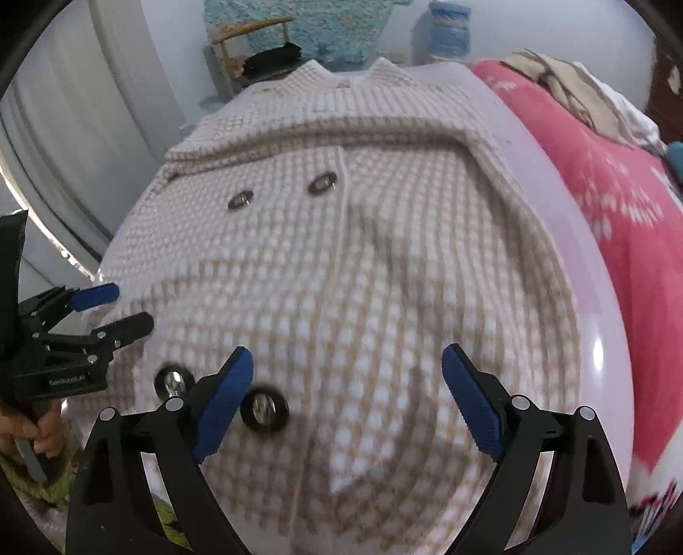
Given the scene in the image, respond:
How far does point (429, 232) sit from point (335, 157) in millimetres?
119

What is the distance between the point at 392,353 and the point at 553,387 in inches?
3.94

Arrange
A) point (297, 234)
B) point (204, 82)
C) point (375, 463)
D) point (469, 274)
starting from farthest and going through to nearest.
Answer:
point (204, 82) → point (297, 234) → point (469, 274) → point (375, 463)

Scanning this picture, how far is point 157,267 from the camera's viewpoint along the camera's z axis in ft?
0.653

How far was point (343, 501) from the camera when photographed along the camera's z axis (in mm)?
94

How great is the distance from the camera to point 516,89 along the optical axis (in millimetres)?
306

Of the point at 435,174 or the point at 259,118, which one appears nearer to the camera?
the point at 435,174

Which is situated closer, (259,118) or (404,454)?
(404,454)

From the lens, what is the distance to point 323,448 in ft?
0.345

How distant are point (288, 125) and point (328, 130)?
0.043 m

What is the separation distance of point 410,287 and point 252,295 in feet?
0.310

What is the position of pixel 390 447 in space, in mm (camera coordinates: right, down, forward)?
(20, 80, 107)

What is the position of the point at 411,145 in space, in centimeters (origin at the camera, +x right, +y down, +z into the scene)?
(6.6, -14.1, 24.5)

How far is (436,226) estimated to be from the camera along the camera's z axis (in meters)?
0.180

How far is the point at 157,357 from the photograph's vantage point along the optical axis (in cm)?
13.1

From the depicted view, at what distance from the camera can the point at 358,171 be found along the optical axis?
8.72 inches

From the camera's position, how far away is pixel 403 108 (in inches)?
9.48
